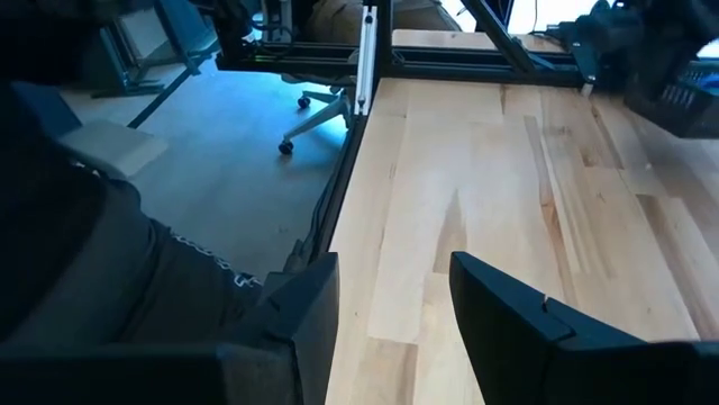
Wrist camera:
The depth of the point at (673, 237) is 13.9 inches.
The offset in depth of the point at (207, 99) relative to the point at (252, 169) is 17.9 inches.
Of the point at (684, 18) and the point at (300, 123), the one in front from the camera's view is the point at (684, 18).
